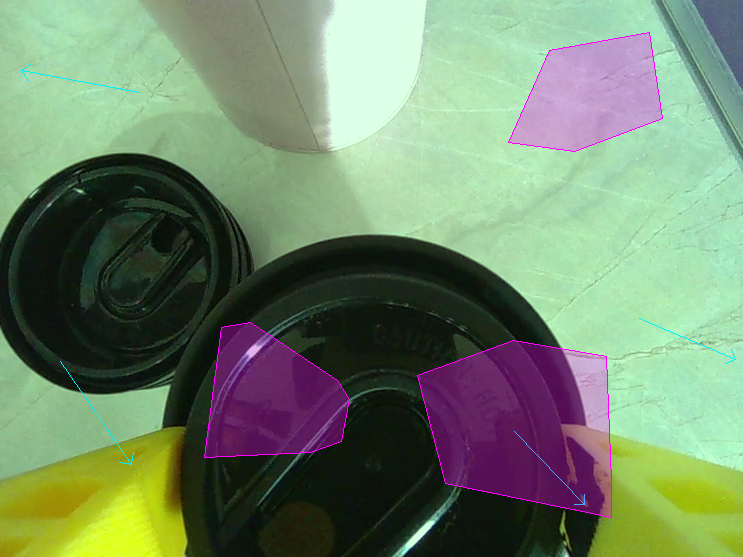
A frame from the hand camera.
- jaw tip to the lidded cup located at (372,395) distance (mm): 16
